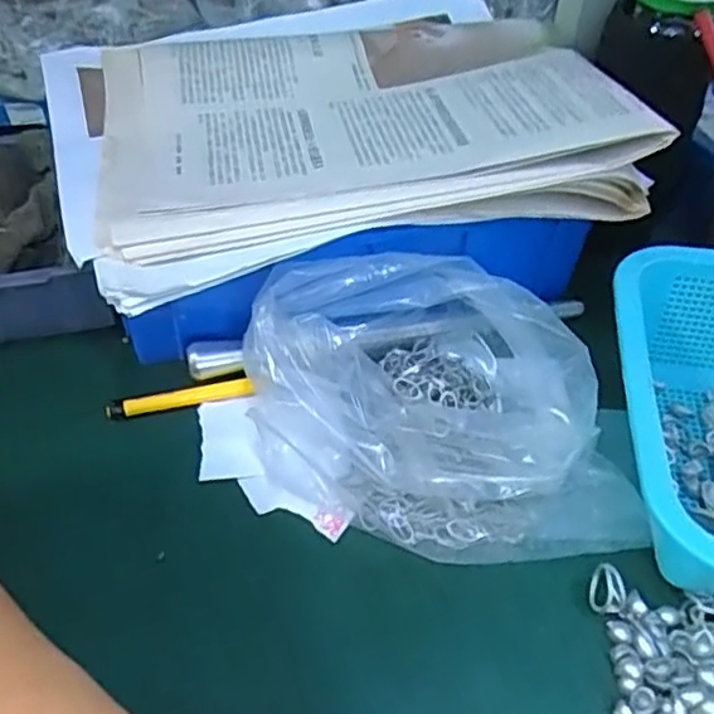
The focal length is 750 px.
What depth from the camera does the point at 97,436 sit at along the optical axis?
0.400 metres

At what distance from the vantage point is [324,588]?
13.99 inches

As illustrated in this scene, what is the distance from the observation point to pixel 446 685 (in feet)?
1.070

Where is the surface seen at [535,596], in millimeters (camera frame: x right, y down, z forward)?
(83, 111, 353)

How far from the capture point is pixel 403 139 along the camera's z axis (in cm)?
39.1

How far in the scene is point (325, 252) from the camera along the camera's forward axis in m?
0.365

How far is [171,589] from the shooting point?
1.159 feet

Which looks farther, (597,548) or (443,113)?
(443,113)

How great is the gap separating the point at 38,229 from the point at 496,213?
10.70 inches

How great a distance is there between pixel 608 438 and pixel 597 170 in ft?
0.440

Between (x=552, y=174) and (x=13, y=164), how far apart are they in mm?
359

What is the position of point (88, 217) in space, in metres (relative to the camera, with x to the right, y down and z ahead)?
(-0.132, -0.069, 0.365)

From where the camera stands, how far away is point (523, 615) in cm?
34.6

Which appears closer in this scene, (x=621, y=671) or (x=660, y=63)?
(x=621, y=671)

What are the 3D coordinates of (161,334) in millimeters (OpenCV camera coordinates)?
(-115, -13, 439)

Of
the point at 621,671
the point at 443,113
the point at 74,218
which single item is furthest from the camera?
the point at 443,113

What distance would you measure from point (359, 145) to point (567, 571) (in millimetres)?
235

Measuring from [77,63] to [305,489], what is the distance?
32.0cm

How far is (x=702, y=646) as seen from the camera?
32.5cm

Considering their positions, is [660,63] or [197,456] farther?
[660,63]

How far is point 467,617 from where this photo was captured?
34.5cm

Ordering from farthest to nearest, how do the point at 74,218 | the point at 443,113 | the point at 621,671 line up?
the point at 443,113 → the point at 74,218 → the point at 621,671

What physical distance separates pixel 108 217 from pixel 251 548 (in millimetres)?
174
